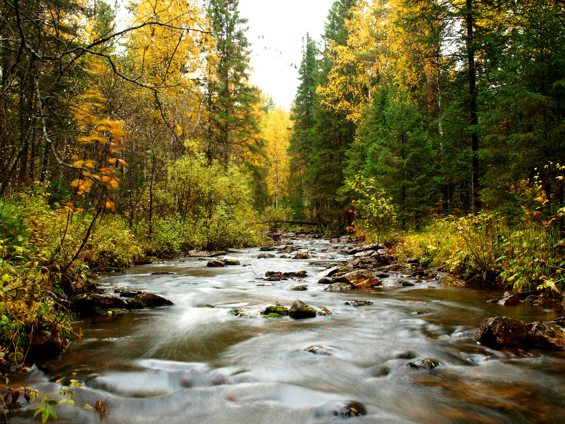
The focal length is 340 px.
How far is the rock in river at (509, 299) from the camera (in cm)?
569.1
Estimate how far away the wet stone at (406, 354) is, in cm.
393.9
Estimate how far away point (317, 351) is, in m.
4.125
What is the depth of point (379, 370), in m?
3.648
